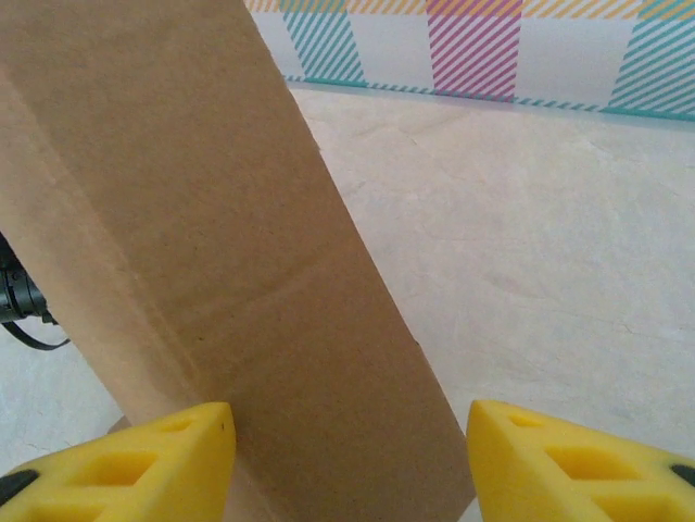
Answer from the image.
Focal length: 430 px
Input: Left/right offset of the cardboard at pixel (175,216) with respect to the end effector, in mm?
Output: It's 38 mm left.
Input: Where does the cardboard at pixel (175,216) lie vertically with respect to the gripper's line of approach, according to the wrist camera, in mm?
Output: You need 41 mm up.
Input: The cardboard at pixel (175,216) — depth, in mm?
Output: The camera is 92 mm from the cardboard at pixel (175,216).
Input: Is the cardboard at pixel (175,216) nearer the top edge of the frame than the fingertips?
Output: Yes.
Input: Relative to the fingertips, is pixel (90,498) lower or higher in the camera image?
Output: Pixel (90,498) is lower in the camera image.
